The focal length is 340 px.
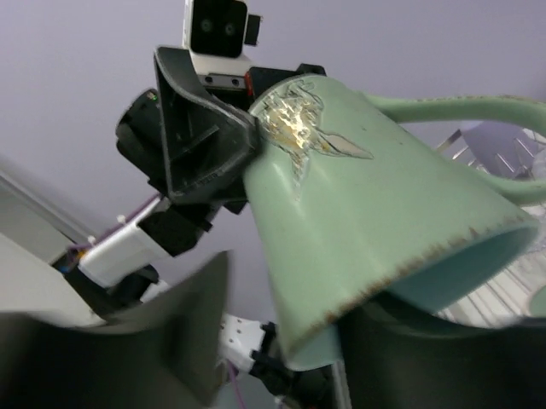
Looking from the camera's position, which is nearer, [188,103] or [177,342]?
[177,342]

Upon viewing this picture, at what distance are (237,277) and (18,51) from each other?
2.149 feet

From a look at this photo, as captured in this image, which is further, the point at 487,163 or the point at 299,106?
the point at 487,163

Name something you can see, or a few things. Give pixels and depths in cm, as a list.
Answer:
- mug (367, 214): 9.4 cm

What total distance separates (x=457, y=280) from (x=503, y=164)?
488mm

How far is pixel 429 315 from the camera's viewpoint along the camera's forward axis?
0.247 feet

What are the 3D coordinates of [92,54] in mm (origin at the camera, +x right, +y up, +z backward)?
(-361, 299, -639)

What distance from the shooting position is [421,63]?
24.33 inches

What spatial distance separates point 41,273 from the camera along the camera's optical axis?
8.575 ft

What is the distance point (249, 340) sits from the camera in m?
0.512

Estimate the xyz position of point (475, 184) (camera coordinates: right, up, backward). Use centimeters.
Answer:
(5.8, 0.8, -9.9)

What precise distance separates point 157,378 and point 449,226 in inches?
3.00

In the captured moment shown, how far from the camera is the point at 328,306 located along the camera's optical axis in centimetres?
8.8

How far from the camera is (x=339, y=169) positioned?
10.6cm

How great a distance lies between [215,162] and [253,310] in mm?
786

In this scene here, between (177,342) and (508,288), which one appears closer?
(177,342)

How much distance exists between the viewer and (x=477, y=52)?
0.607 metres

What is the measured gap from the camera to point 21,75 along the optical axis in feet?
2.173
